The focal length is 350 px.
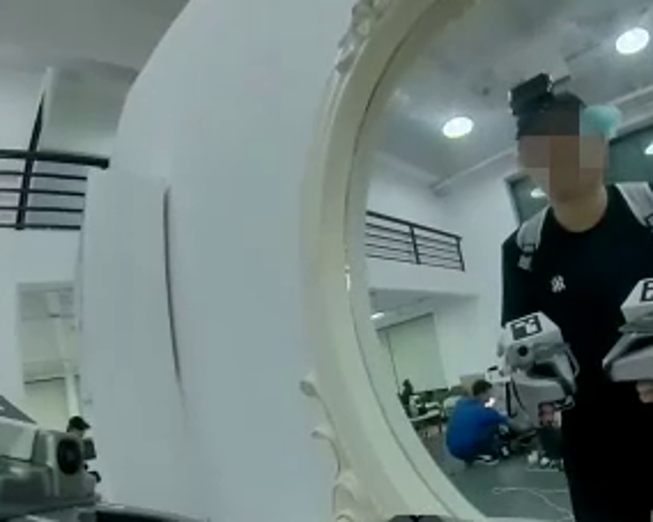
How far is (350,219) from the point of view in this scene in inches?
16.04

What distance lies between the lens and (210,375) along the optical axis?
0.80 meters

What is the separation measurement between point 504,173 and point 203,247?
4.70 meters

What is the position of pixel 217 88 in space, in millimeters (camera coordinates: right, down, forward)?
(-293, -449, 922)

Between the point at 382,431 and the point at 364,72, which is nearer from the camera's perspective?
the point at 382,431

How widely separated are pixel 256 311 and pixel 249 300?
0.04 meters

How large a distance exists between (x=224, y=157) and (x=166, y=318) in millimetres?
513

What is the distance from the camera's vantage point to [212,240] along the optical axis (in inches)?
32.01

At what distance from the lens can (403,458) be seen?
0.30 m

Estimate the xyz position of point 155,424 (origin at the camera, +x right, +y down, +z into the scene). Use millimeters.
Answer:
(-504, 427, 907)

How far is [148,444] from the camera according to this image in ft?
2.88

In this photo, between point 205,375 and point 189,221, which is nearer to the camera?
point 205,375

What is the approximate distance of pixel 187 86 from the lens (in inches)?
46.43

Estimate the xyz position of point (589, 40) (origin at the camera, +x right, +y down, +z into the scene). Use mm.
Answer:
(3238, -3257, 3667)

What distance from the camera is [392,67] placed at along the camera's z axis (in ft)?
1.24

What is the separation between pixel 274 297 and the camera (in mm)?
574

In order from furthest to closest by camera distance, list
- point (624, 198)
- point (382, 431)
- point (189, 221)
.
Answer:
1. point (189, 221)
2. point (624, 198)
3. point (382, 431)

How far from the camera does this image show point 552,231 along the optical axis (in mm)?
675

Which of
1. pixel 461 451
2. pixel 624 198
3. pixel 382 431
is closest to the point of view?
pixel 382 431

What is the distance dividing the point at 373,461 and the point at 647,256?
676 millimetres

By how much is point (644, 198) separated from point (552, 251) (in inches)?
9.53

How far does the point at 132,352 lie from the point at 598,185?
1238mm

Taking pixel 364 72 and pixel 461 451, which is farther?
pixel 461 451
